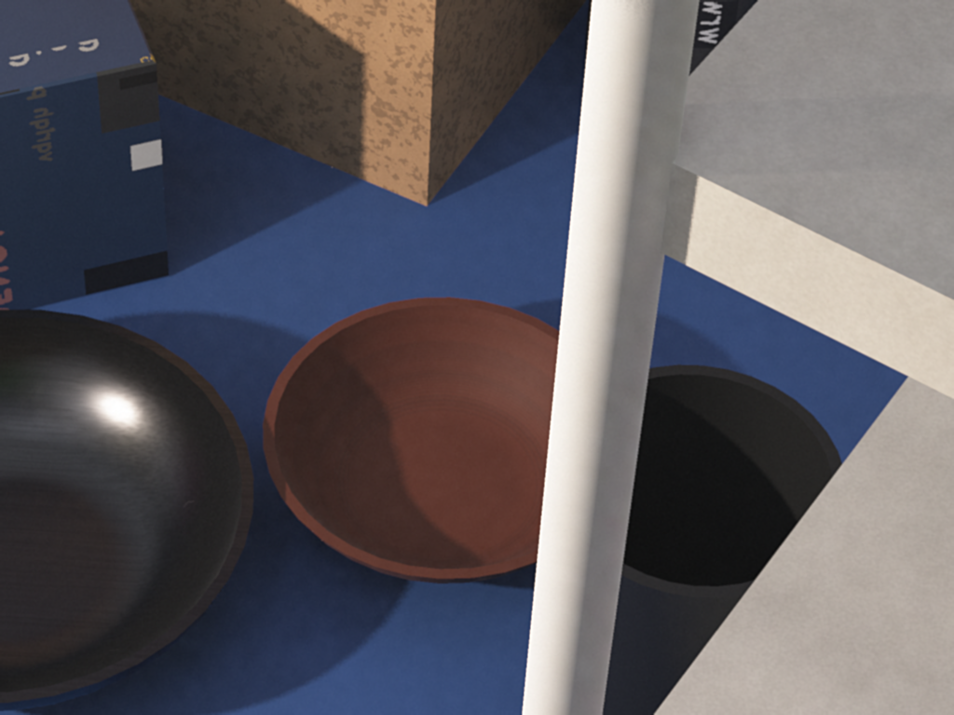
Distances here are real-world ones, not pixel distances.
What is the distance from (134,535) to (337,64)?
0.504 feet

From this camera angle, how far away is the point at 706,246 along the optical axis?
0.352 m

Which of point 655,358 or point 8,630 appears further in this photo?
point 655,358

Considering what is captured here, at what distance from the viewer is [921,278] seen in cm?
33.4

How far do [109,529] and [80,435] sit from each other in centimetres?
3.0

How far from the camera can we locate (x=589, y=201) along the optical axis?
0.349m

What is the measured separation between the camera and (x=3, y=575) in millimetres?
730

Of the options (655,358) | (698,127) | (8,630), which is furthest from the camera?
(655,358)

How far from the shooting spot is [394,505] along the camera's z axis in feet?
2.463

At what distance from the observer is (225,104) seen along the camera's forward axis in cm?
84.3

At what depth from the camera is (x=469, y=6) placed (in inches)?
31.29

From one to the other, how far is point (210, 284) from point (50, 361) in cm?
6.4

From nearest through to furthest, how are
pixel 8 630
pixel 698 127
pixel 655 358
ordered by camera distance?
1. pixel 698 127
2. pixel 8 630
3. pixel 655 358

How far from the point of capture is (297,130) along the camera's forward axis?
0.834 meters

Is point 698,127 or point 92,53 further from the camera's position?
point 92,53

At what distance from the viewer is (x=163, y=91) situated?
0.853 metres

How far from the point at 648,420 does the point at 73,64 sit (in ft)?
0.616

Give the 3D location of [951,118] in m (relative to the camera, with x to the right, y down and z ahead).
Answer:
(0.059, -0.030, 0.353)

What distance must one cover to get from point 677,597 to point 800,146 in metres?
0.280

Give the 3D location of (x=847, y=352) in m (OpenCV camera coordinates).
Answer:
(0.104, -0.001, 0.799)

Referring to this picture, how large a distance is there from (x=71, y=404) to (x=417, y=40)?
138 mm

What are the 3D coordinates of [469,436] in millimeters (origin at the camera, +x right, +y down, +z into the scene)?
(-2, 21, 767)

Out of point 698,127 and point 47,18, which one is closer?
point 698,127
